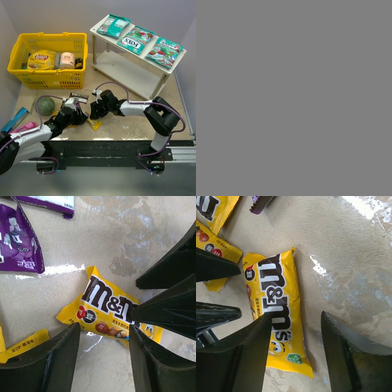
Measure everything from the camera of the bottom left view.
The purple packet at (x=3, y=242) is positioned to the gripper's left.
The forward offset of the purple packet at (x=3, y=242) from the gripper's fingertips along the gripper's axis is 0.034 m.
